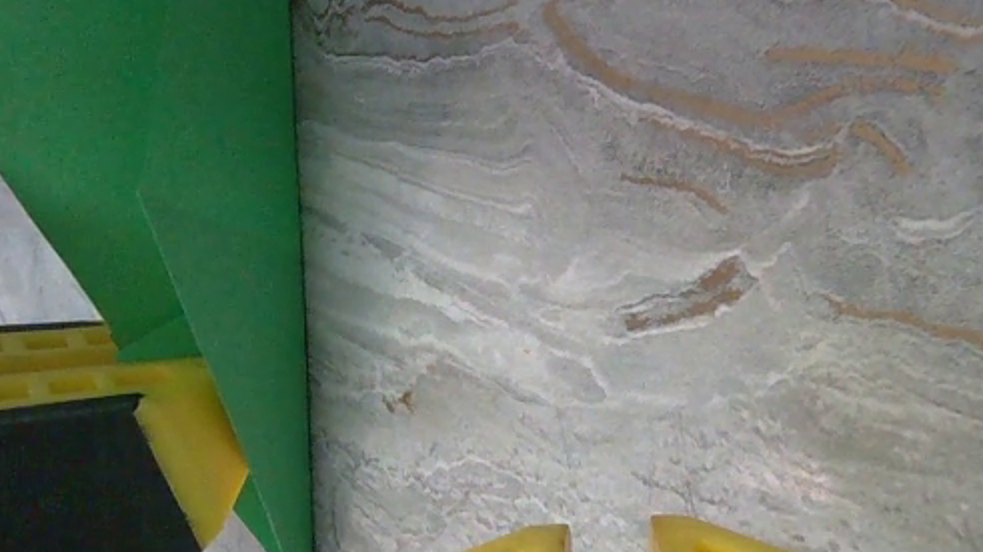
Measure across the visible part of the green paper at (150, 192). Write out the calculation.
True span ≈ 6.0 cm
Edges: (20, 198), (296, 186)
Span in the image = √((296 - 20)² + (198 - 186)²) = 276 px
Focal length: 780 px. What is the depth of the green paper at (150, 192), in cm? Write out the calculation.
Distance = focal length × true span / span in the image = 780 × 6.0 / 276 = 17.0 cm
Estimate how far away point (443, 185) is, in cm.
14.5
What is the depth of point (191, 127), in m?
0.15
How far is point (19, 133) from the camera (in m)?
0.17
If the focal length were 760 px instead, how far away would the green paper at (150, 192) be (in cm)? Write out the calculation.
Distance = focal length × true span / span in the image = 760 × 6.0 / 276 = 16.5 cm
